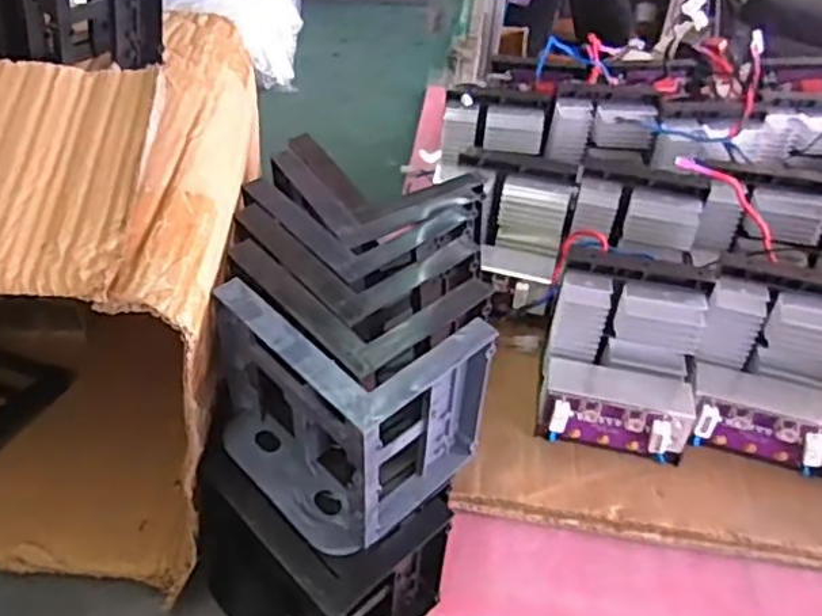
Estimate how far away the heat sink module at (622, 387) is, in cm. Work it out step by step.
Edge pixels: (611, 279), (611, 449)
True span ≈ 12.3 cm
Span in pixels = 449 − 279 = 170 px
Focal length ≈ 760 px
Distance from the camera = focal length × true span ÷ span in pixels = 760 × 12.3 ÷ 170 = 55.0 cm
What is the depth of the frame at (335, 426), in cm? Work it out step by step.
Edge pixels: (219, 333), (497, 333)
True span ≈ 14.9 cm
Span in pixels = 497 − 219 = 278 px
Distance from the camera = focal length × true span ÷ span in pixels = 760 × 14.9 ÷ 278 = 40.7 cm
